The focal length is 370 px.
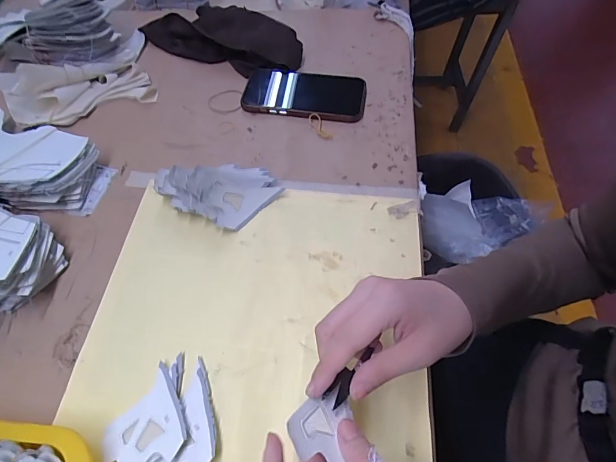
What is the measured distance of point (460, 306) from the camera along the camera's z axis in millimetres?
272

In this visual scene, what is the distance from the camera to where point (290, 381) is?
0.331m

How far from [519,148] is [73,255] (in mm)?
1562

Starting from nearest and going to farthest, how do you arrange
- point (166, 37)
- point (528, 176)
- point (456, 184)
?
point (166, 37) < point (456, 184) < point (528, 176)

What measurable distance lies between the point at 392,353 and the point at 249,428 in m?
0.143

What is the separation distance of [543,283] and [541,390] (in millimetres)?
115

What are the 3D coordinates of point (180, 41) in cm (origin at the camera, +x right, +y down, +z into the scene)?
(-20.0, -29.6, 56.3)

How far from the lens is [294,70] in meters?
0.535

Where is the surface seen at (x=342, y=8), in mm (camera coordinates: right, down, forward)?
(57, -383, 648)

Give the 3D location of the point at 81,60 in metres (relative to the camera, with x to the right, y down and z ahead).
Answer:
(-0.331, -0.249, 0.513)

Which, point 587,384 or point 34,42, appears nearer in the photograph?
point 587,384

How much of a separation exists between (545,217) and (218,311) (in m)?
0.764

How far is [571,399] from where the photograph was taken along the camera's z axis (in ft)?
1.203

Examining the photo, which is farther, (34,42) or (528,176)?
(528,176)

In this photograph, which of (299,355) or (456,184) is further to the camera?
(456,184)

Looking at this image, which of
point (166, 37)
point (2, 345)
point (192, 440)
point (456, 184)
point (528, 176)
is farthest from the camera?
point (528, 176)

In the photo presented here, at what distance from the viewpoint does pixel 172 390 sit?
0.312 meters

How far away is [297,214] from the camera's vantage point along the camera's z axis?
0.415 m

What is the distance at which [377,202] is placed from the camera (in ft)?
1.393

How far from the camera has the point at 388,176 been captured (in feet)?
1.459

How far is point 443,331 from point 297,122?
1.077 feet

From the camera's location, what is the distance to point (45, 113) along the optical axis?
47.2 cm

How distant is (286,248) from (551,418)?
0.289 m
